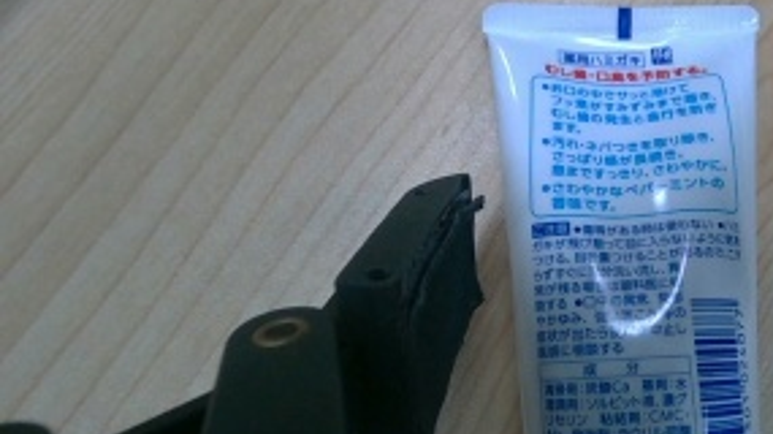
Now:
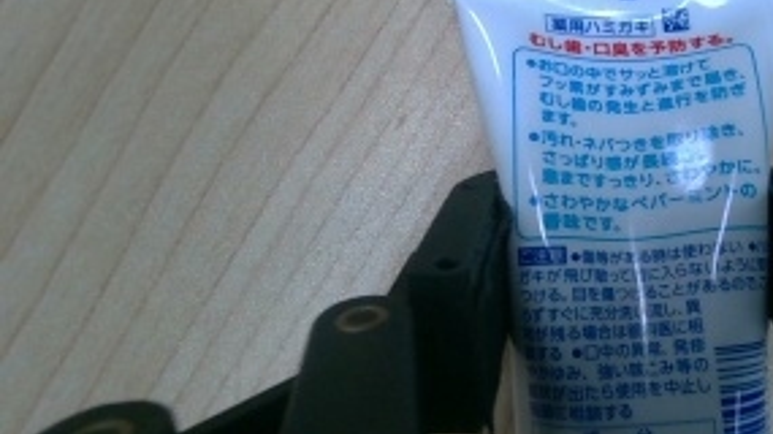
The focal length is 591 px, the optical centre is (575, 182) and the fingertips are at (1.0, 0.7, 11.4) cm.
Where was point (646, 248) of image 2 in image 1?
[636, 223]
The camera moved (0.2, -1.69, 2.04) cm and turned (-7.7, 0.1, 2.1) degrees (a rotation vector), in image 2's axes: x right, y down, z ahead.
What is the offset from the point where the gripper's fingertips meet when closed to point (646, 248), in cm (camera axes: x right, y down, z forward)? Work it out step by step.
Match in image 1: (636, 223)
Lens distortion: small
Without the rotation = (636, 223) rotated by (7.7, -0.1, -2.1) degrees = (635, 141)
Parallax in y = 141 - 248 = -107 px
Pixels from centre = 141 - 182 = -41 px
Depth = (focal length · move down - pixels from centre · move ahead) / parallax = (591 · (-1.69) - (-41) · 2.04) / (-107) = (-998.79 - (-83.64)) / (-107) = -915.15 / (-107) = 8.6 cm
Right of the camera = (x - centre x) · depth / focal length = (646 - 575) · 8.6 / 591 = 1.0 cm
Down from the camera = (y - centre y) · depth / focal length = (248 - 182) · 8.6 / 591 = 1.0 cm
Offset = (right, down, depth) - fingertips = (1.0, 1.0, 8.6) - (1.0, 0.7, 11.4) = (0.0, 0.3, -2.8) cm
Would the fingertips close on that exact spot? maybe
